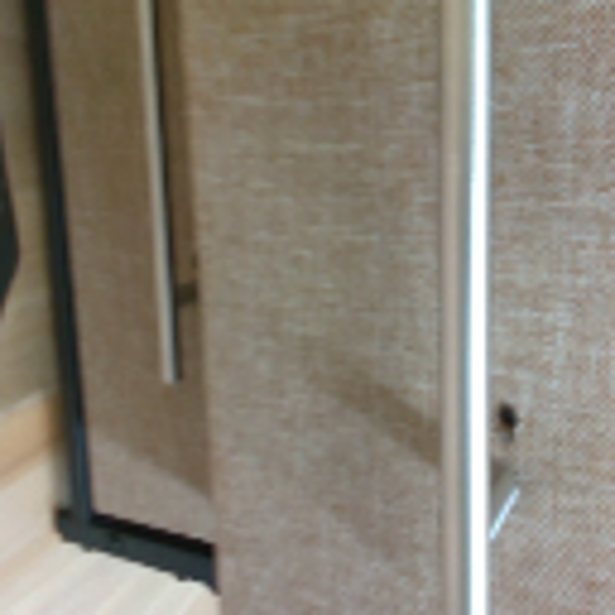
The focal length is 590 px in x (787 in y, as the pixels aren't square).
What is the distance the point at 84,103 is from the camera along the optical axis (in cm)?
40.6

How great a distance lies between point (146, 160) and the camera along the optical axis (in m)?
0.391

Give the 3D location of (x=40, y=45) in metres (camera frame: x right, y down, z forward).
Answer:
(-0.185, -0.135, 0.415)

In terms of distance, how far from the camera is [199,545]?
16.56 inches

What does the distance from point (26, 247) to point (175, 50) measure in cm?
16.1

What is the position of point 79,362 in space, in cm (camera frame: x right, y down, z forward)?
(-16.7, 3.2, 43.7)

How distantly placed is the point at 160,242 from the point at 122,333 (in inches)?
2.79

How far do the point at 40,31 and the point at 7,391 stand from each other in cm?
18.8

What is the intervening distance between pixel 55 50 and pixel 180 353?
17.9 centimetres

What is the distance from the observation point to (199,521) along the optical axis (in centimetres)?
41.1

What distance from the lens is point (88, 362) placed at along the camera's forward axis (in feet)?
1.425

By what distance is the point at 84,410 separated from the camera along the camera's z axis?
0.440 metres

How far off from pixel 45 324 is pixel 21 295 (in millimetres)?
27

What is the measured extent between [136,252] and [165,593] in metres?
0.290

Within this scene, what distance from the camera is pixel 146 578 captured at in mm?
548

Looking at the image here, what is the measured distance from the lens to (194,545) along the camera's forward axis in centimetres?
42.3

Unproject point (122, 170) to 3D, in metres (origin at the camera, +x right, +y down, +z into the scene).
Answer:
(-0.125, -0.068, 0.401)

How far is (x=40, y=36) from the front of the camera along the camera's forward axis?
414mm
